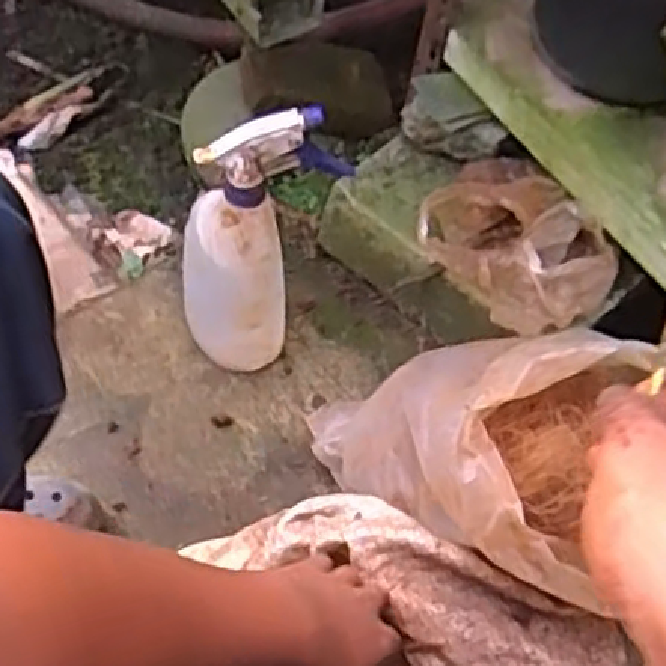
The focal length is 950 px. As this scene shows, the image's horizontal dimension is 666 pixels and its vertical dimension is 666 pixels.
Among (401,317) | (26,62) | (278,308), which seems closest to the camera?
(278,308)

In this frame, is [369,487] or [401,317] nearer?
[369,487]

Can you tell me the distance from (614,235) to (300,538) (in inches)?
15.32

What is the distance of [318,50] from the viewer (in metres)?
1.055

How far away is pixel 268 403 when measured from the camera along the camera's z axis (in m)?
0.861

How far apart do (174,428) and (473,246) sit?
309 mm

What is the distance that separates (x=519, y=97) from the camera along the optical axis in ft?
2.926

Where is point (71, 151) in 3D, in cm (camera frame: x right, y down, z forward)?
(-29.7, -19.9, 112.1)

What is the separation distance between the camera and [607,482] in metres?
0.269

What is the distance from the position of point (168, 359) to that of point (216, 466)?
120 millimetres

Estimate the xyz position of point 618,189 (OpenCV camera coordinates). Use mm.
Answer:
(238, -115, 845)

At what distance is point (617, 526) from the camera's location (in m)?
0.256

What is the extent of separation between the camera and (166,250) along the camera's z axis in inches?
37.99

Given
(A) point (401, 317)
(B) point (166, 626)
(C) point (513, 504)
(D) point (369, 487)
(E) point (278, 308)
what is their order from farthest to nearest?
1. (A) point (401, 317)
2. (E) point (278, 308)
3. (D) point (369, 487)
4. (C) point (513, 504)
5. (B) point (166, 626)

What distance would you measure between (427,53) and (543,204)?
0.204m

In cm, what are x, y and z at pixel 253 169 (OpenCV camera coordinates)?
(-5.9, -11.5, 72.7)

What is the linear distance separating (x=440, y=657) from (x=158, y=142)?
28.17 inches

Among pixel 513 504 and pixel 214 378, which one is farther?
pixel 214 378

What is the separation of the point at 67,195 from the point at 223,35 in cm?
33.0

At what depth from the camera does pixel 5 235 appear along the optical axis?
373mm

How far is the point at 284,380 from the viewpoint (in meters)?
0.880

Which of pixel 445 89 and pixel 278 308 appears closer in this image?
pixel 278 308

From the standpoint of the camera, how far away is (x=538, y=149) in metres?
0.880
